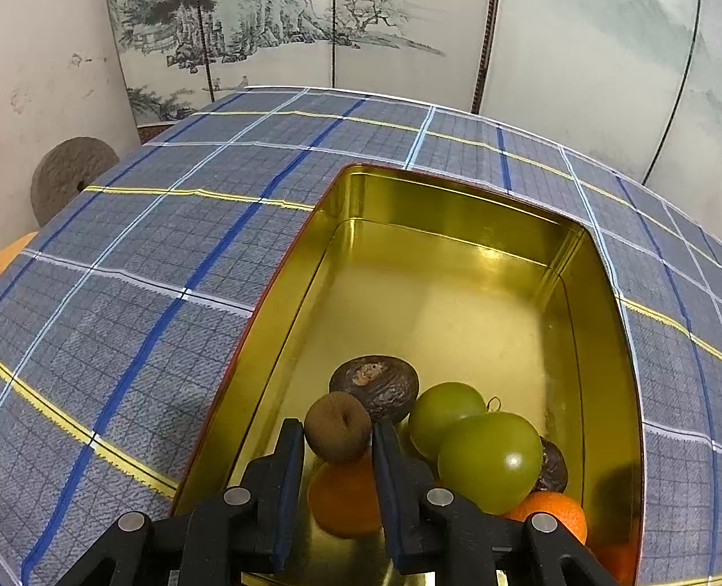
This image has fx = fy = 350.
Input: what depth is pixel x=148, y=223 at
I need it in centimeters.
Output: Approximately 25.5 centimeters.
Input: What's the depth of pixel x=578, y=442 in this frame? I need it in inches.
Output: Approximately 6.0 inches.
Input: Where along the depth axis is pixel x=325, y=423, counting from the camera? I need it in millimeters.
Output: Approximately 108 millimeters.
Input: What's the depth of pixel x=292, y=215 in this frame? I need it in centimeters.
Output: Approximately 26.4 centimeters.
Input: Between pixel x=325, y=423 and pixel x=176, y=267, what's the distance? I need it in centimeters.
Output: Approximately 17.5 centimeters.
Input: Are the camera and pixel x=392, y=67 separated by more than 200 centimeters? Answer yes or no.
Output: No.
